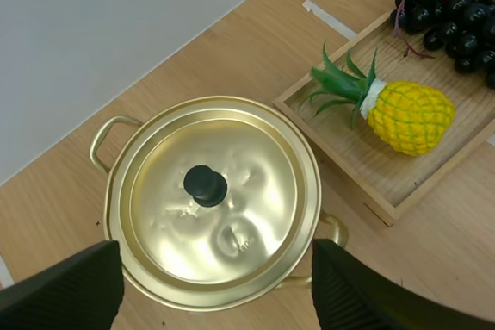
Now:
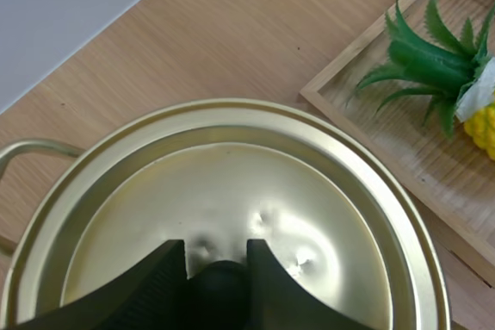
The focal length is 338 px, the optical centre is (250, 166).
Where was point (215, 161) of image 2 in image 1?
[212, 130]
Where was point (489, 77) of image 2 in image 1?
[374, 92]
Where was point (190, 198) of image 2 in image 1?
[197, 148]
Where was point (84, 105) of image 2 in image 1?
[145, 109]
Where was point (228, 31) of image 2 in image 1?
[236, 66]
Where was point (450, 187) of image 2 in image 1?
[365, 162]
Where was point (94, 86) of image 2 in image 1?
[151, 98]
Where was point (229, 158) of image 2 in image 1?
[219, 129]
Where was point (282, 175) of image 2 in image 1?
[245, 137]
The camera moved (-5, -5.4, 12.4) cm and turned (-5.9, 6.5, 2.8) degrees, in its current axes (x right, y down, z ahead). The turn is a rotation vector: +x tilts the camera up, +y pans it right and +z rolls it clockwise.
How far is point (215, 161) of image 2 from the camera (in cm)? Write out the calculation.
Match in image 1: (212, 130)
Lens distortion: small
Corrected for the turn = (212, 130) rotated by (5.9, -6.5, -2.8) degrees = (169, 96)
Disparity in y = 96 - 161 = -65 px
Pixels from centre = 96 - 166 = -70 px
Depth = (focal length · move down - pixels from centre · move ahead) / disparity = (338 · (-5.4) - (-70) · 12.4) / (-65) = (-1825.2 - (-868)) / (-65) = -957.2 / (-65) = 14.7 cm
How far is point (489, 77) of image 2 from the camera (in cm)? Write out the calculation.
Match in image 1: (374, 92)
Lens distortion: small
Corrected for the turn = (374, 92) rotated by (5.9, -6.5, -2.8) degrees = (330, 53)
Disparity in x = 330 - 489 = -159 px
Pixels from centre = 330 - 250 = 80 px
Depth = (focal length · move right - pixels from centre · move ahead) / disparity = (338 · (-5) - 80 · 12.4) / (-159) = (-1690 - 992) / (-159) = -2682 / (-159) = 16.9 cm
